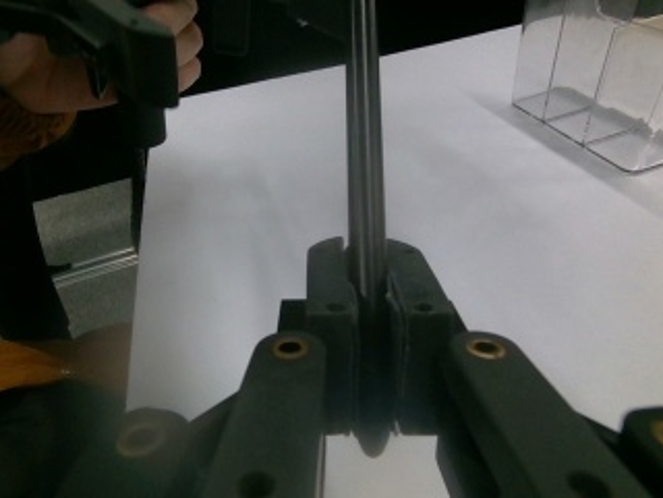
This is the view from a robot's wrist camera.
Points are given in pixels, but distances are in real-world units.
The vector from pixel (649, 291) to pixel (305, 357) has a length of 22 cm.
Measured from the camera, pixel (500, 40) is 49 cm away.
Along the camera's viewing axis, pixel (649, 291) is 22 cm out.
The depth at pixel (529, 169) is 31 cm.
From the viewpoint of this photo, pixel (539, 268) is 24 cm away.
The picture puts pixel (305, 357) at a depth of 7 cm.
